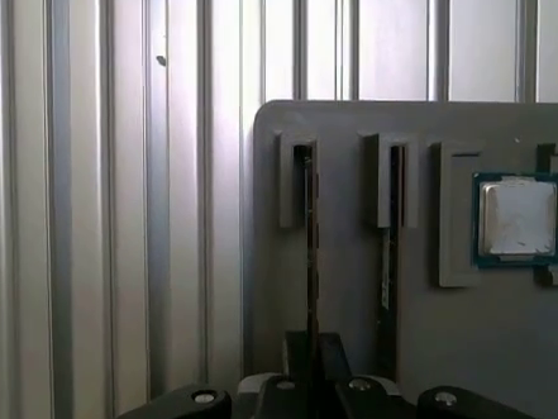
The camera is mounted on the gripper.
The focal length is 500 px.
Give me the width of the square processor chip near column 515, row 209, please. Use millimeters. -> 34 millimeters
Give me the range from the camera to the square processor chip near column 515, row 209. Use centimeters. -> 19.5 centimeters
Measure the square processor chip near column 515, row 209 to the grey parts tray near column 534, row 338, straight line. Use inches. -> 2.3 inches
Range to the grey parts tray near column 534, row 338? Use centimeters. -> 21.0 centimeters
